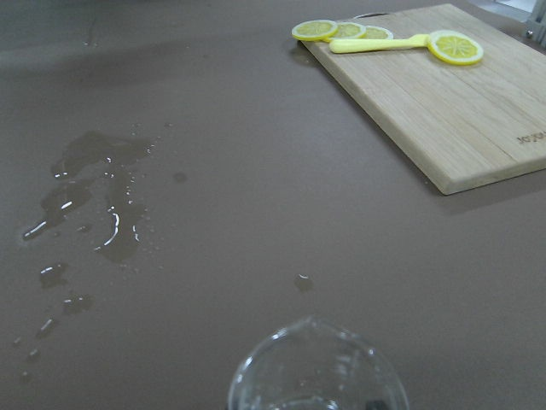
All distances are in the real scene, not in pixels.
Prompt: What's the length of the vector from the spot at (288, 89) to the spot at (403, 379)?
Response: 0.321 m.

Prompt: Checking: how far is the spot at (114, 356) from my camera right now?
Response: 0.226 m.

Prompt: Distance between the spot at (391, 314) and the spot at (361, 263) please
Response: 0.041 m.

Prompt: For this photo, is the spot at (78, 74) or the spot at (403, 379) closer to the camera?
Response: The spot at (403, 379).

Prompt: camera distance: the spot at (288, 89) less than the spot at (105, 155)?
Response: Nope.

Prompt: Work out how far the spot at (361, 263) is from the camera's viewpoint.
Response: 0.270 m.

